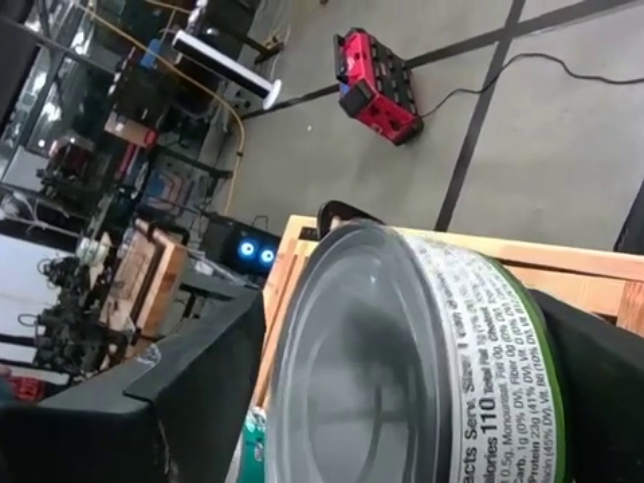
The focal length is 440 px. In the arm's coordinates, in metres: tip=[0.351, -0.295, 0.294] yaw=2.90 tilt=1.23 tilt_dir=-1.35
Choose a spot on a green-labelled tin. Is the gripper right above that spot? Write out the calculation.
Green-labelled tin: at (388, 362)
Going straight down, the gripper lands at: (401, 315)
Offset right in the image ≈ 0.005 m, ignoring height (the point only appears left of the landing spot because of the viewpoint)
Offset up in the image ≈ -0.016 m
Image right, in the arm's axes = (cos(yaw), sin(yaw)) = (cos(2.90), sin(2.90)) = (-0.971, 0.239)
Image up, in the arm's axes = (-sin(yaw), cos(yaw)) = (-0.239, -0.971)
Move = offset right · image right + offset up · image up = 0.005 · (-0.971, 0.239) + (-0.016) · (-0.239, -0.971) = (-0.001, 0.017) m
Goal = tip + move = (0.351, -0.295) + (-0.001, 0.017) = (0.350, -0.278) m
Length of the move = √((-0.001)² + 0.017²) = 0.017 m
Lined up (within 0.02 m)? 0.017 < 0.02, so yes
